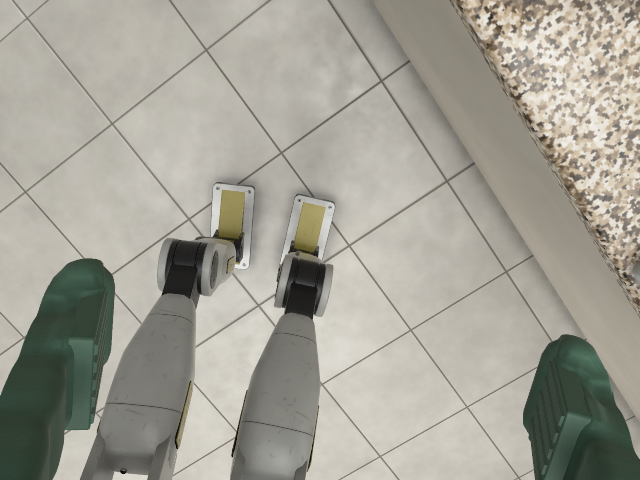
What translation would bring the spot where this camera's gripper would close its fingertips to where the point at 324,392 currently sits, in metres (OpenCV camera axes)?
(0.011, 0.406, 1.481)

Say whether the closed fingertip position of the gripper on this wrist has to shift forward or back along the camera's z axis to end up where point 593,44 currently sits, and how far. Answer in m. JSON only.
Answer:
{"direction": "forward", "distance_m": 0.333}

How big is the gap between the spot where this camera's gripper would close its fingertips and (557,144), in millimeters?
438

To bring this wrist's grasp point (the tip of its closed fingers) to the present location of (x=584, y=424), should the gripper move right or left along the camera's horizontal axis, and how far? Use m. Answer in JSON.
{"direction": "right", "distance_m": 0.060}

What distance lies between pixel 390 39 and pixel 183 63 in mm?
496

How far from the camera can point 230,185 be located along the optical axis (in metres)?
1.447

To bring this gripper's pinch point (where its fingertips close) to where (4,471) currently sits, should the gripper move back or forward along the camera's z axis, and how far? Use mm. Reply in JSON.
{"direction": "back", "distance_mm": 82}

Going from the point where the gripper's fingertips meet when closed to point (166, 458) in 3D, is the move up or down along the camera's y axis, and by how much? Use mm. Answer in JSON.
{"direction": "down", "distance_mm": 249}

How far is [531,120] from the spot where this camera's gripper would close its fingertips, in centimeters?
43.1

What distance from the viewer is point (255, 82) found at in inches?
54.80

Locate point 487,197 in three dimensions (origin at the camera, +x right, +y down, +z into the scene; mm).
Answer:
(427, -108, 1470)

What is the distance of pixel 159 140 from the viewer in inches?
56.65

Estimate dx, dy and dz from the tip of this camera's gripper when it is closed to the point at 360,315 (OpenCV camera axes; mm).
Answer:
(109, 175, 1404)

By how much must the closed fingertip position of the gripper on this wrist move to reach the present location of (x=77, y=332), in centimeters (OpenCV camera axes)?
(-5.8, -1.0, -4.1)

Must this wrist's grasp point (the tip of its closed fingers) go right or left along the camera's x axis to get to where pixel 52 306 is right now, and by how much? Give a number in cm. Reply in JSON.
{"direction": "left", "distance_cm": 6.9}

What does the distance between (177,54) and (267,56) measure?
215mm

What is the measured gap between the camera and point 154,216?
1.500 meters

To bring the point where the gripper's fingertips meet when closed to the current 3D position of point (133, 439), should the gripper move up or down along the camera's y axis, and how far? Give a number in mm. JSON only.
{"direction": "down", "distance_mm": 224}

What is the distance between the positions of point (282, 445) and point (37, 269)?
1.087m

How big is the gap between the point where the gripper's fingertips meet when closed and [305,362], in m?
0.679
